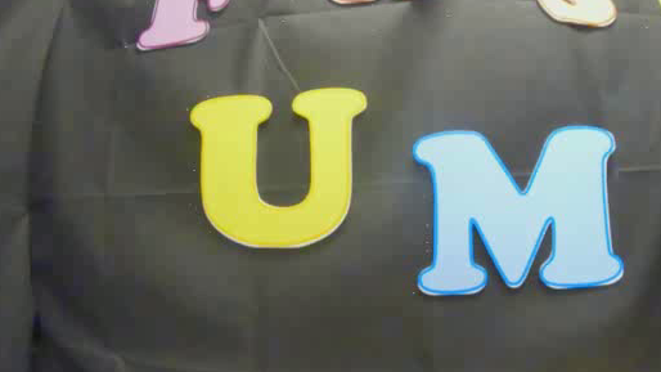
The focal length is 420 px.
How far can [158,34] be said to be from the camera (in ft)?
2.886

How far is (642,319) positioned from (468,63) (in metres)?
0.716

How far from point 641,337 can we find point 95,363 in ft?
4.084

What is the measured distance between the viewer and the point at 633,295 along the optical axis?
25.43 inches

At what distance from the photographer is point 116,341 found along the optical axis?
0.791 meters

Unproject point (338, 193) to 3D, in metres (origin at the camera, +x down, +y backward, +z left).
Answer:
(0.016, -0.779, -0.016)

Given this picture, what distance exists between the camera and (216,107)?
827 millimetres

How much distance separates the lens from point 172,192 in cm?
82.0

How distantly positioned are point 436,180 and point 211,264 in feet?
1.561

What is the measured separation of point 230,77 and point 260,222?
13.96 inches

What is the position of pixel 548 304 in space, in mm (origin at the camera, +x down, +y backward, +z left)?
(256, -683, -419)

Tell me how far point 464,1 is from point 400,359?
2.816 feet

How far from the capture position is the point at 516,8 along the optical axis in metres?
0.770

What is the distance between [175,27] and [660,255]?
123.5cm

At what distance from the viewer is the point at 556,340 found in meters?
0.668

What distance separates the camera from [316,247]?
0.767m

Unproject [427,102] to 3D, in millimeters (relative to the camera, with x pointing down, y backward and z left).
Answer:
(-187, -772, -187)

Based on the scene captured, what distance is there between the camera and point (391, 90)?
78.5 cm
